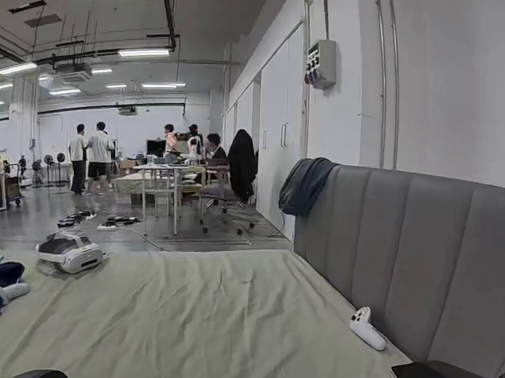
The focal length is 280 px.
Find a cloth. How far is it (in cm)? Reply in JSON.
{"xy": [306, 180], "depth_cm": 94.5}
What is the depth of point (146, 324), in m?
0.62
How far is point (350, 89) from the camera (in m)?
1.76
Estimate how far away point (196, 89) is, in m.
5.83
